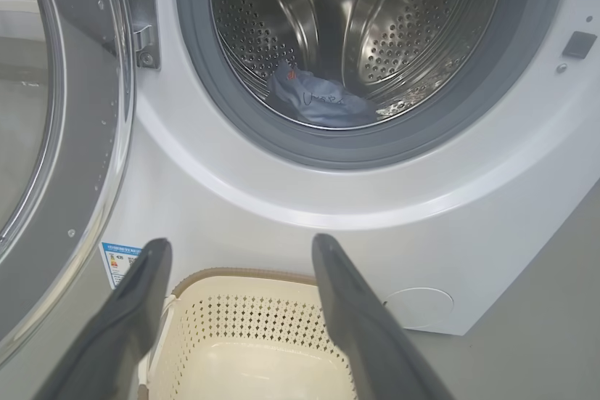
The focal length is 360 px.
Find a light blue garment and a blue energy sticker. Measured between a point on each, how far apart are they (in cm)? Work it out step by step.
Light blue garment: at (330, 108), depth ≈ 46.4 cm
Blue energy sticker: at (121, 255), depth ≈ 50.2 cm
Gap in the image plane ≈ 35.0 cm
Depth gap = 50.2 - 46.4 = 3.8 cm
Total distance = √(gap in the image plane² + depth gap²) = √(35.0² + 3.8²) = 35.2 cm
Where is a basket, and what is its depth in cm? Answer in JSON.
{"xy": [247, 388], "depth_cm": 48.9}
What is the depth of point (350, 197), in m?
0.42
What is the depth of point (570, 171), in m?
0.36
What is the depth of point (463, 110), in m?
0.35
